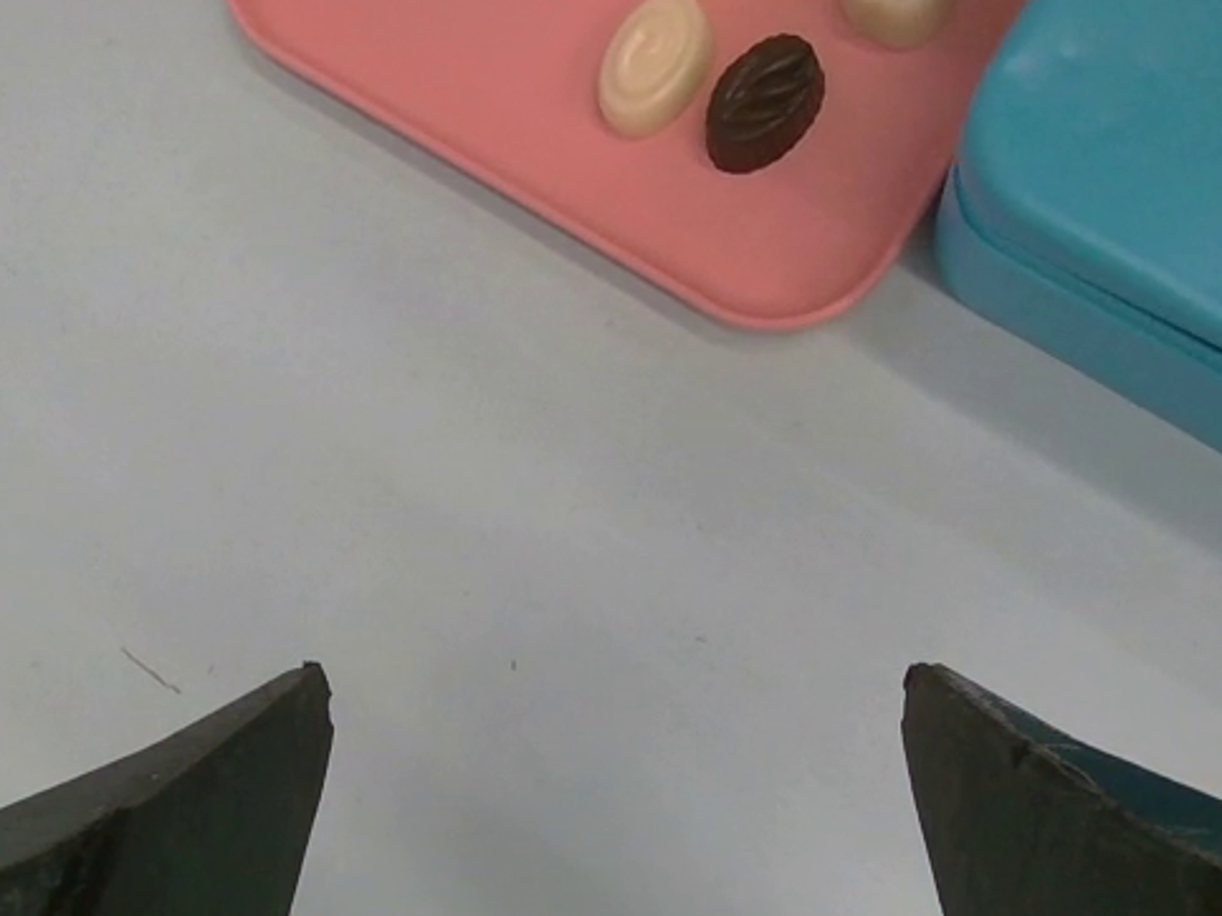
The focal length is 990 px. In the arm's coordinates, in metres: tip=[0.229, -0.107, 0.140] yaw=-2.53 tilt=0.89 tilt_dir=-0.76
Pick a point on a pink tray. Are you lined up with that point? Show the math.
Pink tray: pixel (471, 56)
Going straight down, the gripper lands at: (728, 633)
Gap right in the picture ≈ -0.072 m
Gap up in the picture ≈ 0.165 m
Picture right, in the arm's axes = (cos(yaw), sin(yaw)) = (cos(-2.53), sin(-2.53)) = (-0.819, -0.574)
Picture up, in the arm's axes = (-sin(yaw), cos(yaw)) = (0.574, -0.819)
Move = gap right × picture right + gap up × picture up = -0.072 × (-0.819, -0.574) + 0.165 × (0.574, -0.819) = (0.154, -0.094) m
Goal = tip + move = (0.229, -0.107) + (0.154, -0.094) = (0.383, -0.201) m
Distance to move = √(0.154² + (-0.094)²) = 0.180 m
Lined up (within 0.02 m)? 0.180 ≥ 0.02, so no
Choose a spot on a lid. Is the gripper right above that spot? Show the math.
Lid: pixel (1197, 132)
Going straight down, the gripper lands at: (728, 633)
Gap right in the picture ≈ 0.099 m
Gap up in the picture ≈ 0.101 m
Picture right, in the arm's axes = (cos(yaw), sin(yaw)) = (cos(-2.53), sin(-2.53)) = (-0.819, -0.574)
Picture up, in the arm's axes = (-sin(yaw), cos(yaw)) = (0.574, -0.819)
Move = gap right × picture right + gap up × picture up = 0.099 × (-0.819, -0.574) + 0.101 × (0.574, -0.819) = (-0.023, -0.140) m
Goal = tip + move = (0.229, -0.107) + (-0.023, -0.140) = (0.206, -0.247) m
Distance to move = √((-0.023)² + (-0.140)²) = 0.142 m
Lined up (within 0.02 m)? 0.142 ≥ 0.02, so no
